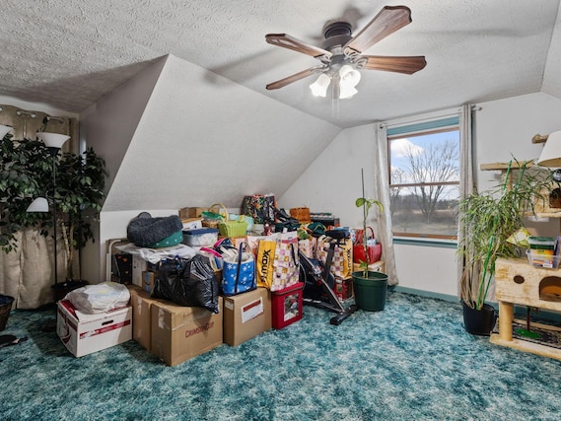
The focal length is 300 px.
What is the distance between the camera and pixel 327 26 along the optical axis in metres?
1.86

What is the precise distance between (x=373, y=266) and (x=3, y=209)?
3986 millimetres

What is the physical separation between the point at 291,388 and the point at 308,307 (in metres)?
1.43

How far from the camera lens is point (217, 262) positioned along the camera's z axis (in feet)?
8.47

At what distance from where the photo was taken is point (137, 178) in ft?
9.91

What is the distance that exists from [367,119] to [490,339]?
8.84 ft

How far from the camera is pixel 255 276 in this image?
270cm

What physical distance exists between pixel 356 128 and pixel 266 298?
2.72m

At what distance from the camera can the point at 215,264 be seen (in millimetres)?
2577

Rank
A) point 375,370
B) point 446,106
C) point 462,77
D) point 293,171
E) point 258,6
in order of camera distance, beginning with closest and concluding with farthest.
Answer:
1. point 258,6
2. point 375,370
3. point 462,77
4. point 446,106
5. point 293,171

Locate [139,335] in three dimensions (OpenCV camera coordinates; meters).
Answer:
(-1.14, 1.01, 2.39)

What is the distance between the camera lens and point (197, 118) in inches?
112

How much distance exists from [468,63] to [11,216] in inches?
169

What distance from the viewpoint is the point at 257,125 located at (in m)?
3.38

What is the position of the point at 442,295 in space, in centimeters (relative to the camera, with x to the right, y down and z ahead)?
(190, 100, 359)

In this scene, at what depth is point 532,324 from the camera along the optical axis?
9.07 ft

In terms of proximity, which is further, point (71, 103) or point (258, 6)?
point (71, 103)

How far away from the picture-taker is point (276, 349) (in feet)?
7.71

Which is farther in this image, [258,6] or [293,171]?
[293,171]

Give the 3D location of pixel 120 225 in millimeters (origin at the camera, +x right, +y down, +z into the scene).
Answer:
(-1767, 164, 3255)

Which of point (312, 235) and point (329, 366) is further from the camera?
point (312, 235)

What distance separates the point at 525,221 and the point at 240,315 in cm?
300

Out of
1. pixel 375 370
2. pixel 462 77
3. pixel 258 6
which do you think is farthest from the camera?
pixel 462 77
